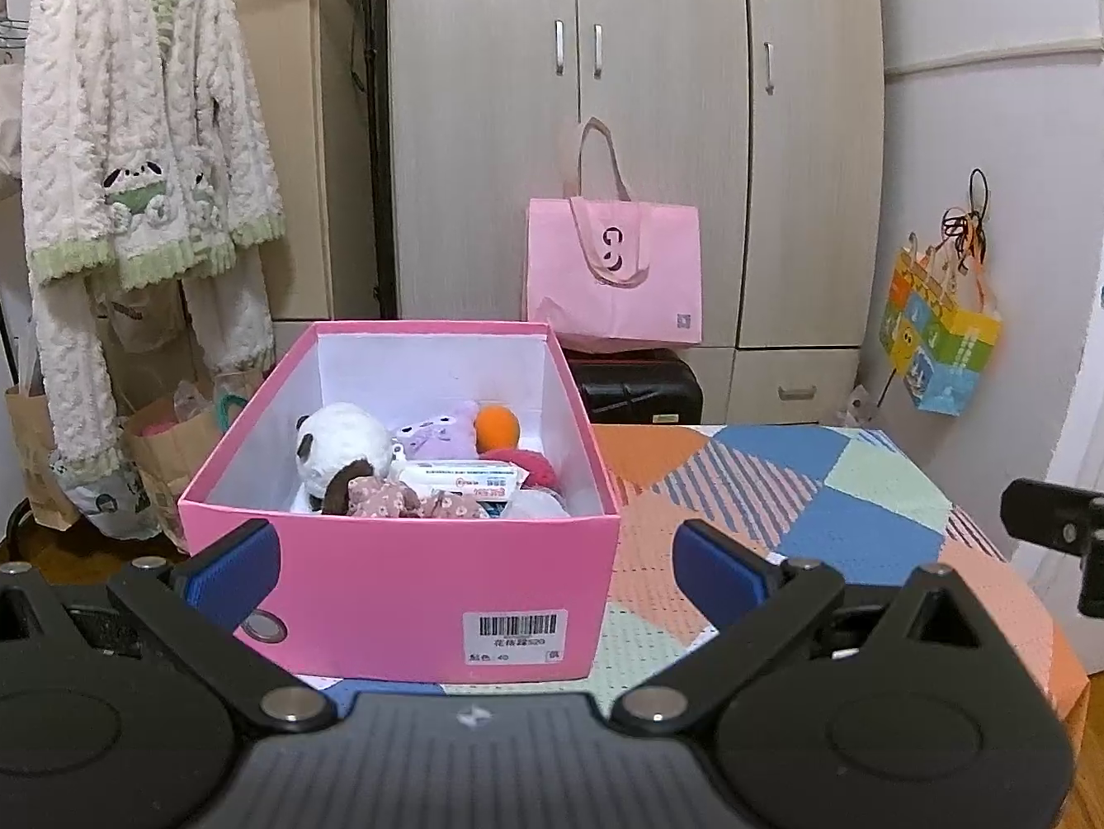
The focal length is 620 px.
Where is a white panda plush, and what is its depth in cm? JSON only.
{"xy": [341, 435], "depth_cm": 41.3}
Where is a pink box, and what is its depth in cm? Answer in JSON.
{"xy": [373, 599], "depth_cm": 27.1}
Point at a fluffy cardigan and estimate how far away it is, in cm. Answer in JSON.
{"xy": [148, 171], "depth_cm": 82.8}
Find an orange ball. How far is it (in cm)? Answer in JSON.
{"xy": [497, 424], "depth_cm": 51.1}
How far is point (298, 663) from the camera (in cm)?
29.3
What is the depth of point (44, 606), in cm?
7.0
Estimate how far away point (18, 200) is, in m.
1.125
